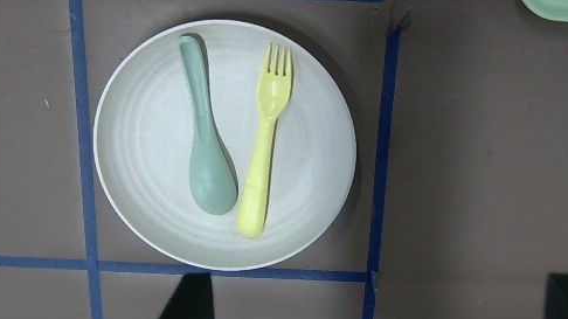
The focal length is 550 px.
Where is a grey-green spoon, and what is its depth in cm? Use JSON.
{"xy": [214, 186], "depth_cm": 43.9}
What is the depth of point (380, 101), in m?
0.437
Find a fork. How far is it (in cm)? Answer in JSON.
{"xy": [276, 78], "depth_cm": 41.6}
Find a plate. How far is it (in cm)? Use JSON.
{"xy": [144, 127], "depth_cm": 43.4}
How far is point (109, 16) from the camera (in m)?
0.415
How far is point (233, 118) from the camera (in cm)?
43.5
